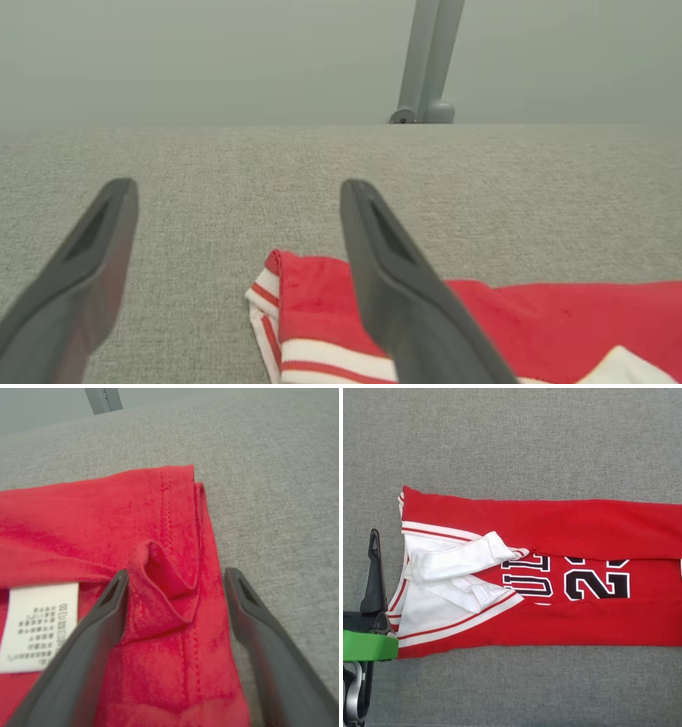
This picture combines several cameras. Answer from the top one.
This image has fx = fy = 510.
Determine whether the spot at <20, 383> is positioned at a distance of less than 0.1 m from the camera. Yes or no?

yes

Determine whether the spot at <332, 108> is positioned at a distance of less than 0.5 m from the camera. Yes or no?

no

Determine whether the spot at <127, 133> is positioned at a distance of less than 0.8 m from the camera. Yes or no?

yes

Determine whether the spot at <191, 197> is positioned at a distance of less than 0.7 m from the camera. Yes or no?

yes

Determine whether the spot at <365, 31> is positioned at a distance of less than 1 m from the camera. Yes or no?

yes

